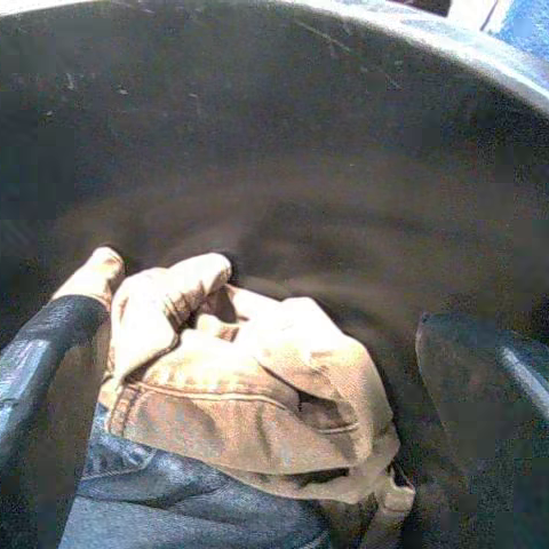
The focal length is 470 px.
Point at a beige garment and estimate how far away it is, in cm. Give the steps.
Position in the image: (237, 380)
Endpoints: (234, 476), (301, 299)
Size in pixels = sqrt((301 - 234)**2 + (476 - 299)**2) = 189 px
Actual size ~ 8.7 cm
Depth = focal length * actual size / size in pixels = 470 * 8.7 / 189 = 21.6 cm
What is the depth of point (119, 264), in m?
0.231
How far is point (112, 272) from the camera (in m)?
0.227
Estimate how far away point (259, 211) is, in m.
0.200
